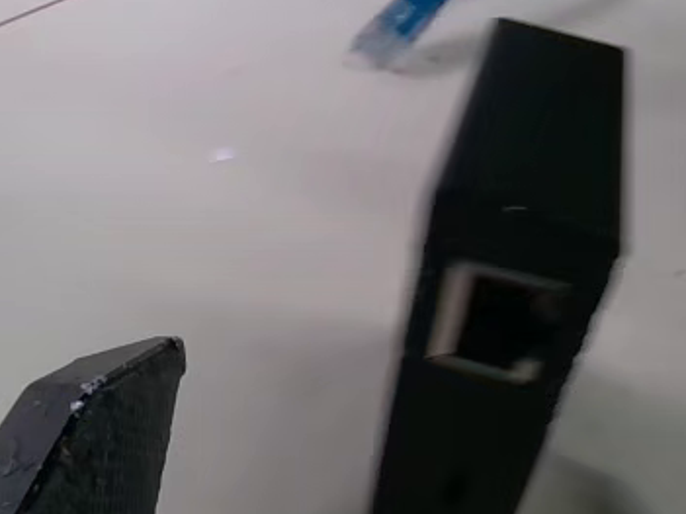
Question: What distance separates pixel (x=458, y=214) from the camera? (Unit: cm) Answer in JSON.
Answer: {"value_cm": 8.0}

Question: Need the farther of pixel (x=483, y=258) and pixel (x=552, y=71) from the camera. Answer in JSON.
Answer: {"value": "pixel (x=552, y=71)"}

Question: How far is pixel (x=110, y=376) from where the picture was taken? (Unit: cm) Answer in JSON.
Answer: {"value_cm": 7.9}

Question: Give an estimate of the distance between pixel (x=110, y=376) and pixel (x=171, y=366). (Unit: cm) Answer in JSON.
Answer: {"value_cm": 1.5}

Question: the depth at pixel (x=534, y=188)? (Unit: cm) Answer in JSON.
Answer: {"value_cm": 8.1}

